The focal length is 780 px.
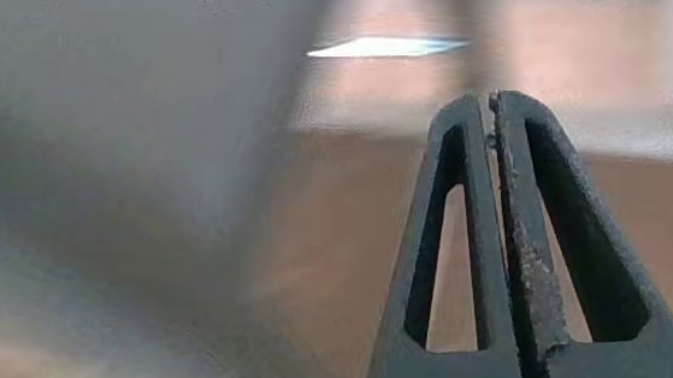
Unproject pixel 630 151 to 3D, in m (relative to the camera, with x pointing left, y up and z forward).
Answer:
(-0.340, 0.043, 0.865)

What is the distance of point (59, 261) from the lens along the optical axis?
259 millimetres

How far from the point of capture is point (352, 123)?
992 millimetres

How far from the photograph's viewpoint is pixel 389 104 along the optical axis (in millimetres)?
990

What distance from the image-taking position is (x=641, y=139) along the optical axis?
2.852ft

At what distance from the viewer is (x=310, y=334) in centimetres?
87.9

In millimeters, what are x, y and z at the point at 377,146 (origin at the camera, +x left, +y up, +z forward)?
(-53, 53, 964)

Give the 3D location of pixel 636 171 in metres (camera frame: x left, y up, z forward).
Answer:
(-0.341, 0.019, 0.851)

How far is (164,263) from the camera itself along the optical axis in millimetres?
291

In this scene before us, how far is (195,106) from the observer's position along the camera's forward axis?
11.54 inches

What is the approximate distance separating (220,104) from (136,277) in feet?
0.231

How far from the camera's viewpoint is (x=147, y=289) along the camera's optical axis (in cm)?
28.8

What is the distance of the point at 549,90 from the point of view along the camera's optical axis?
0.933m
